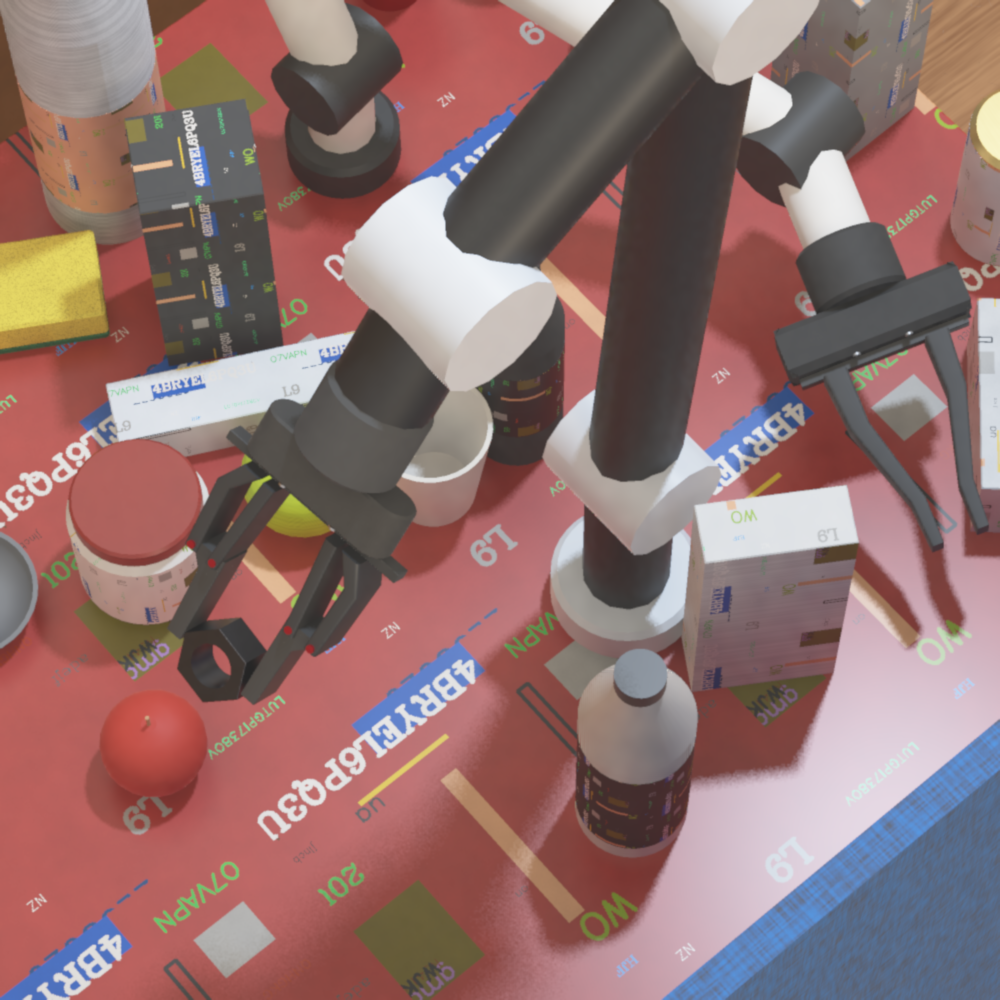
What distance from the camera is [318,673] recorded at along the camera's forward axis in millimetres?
2202

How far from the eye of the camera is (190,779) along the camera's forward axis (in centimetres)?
214.2

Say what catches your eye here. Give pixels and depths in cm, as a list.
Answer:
- nut (205, 666): 185.0 cm
- box (768, 587): 206.8 cm

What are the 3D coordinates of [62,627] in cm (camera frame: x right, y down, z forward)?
(-27.2, 7.9, 221.7)

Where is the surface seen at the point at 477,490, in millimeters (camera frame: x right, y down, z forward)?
(-14, -6, 2256)

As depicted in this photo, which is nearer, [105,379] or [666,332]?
[666,332]

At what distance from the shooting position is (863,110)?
231.6cm

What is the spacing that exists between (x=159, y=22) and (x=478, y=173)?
1.19 metres

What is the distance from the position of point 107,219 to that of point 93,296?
0.190 ft

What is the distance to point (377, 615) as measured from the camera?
7.280 ft

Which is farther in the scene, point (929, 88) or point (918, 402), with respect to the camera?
point (929, 88)

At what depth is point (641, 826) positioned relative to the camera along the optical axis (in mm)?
2101

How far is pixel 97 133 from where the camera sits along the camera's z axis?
2216 millimetres

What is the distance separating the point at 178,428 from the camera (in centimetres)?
223.4

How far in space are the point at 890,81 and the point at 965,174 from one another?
92 millimetres

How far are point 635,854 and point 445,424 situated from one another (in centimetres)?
30.1

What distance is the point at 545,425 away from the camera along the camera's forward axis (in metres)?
2.23
